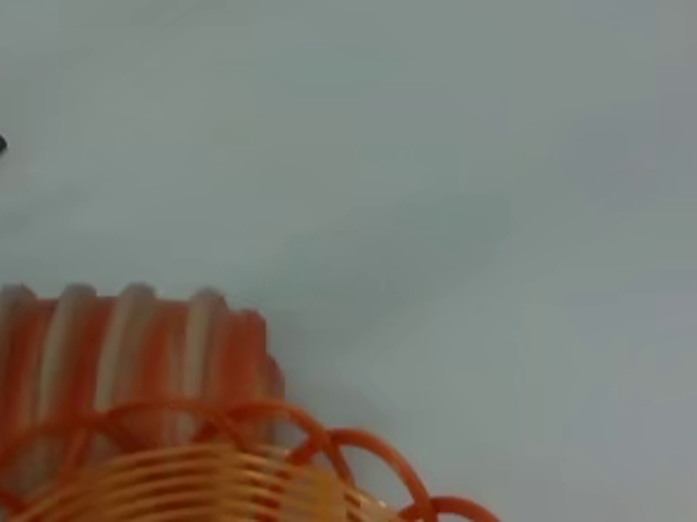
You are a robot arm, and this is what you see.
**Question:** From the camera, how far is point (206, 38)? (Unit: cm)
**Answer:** 54.3

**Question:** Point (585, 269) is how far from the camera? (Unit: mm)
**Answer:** 423

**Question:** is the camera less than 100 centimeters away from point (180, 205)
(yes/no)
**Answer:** Yes.

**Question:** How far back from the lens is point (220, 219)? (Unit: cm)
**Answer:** 45.8

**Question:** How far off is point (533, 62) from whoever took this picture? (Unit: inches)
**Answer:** 19.9

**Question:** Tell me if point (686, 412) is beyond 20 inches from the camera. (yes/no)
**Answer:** No.

